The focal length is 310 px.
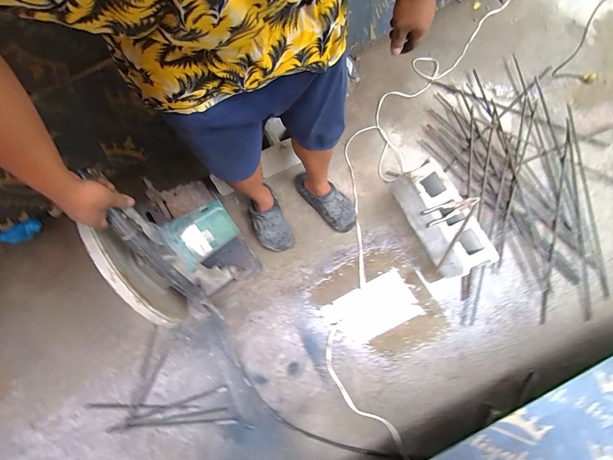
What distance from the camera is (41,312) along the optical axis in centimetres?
111.5

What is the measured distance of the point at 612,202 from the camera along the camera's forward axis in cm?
116.5

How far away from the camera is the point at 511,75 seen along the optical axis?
1370 millimetres

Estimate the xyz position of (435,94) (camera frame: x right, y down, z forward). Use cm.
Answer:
(57.9, -60.9, 134.7)

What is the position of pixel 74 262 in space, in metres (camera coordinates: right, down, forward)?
(-0.832, 0.115, 1.141)

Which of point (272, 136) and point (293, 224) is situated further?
point (293, 224)

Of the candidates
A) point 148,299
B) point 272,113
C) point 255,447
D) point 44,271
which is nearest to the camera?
point 272,113

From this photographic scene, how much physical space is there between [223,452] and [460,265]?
951 mm

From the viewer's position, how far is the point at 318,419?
1013 mm

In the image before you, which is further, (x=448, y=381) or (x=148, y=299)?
(x=448, y=381)

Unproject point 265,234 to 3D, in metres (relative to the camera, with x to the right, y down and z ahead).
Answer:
(-0.146, 0.017, 1.129)

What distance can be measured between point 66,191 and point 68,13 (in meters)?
0.28

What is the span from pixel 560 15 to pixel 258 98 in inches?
71.18

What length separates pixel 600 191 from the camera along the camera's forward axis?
118.3 cm

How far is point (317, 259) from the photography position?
115.4 centimetres

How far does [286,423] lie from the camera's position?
3.341ft

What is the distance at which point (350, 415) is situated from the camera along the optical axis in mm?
1009

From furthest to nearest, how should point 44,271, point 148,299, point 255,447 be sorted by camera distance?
point 44,271 → point 255,447 → point 148,299

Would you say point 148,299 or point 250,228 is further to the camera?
point 250,228

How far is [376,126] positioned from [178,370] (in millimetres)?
1197

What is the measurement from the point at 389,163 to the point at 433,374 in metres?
0.80

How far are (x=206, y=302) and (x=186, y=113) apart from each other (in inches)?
19.83

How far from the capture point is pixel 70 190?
18.93 inches
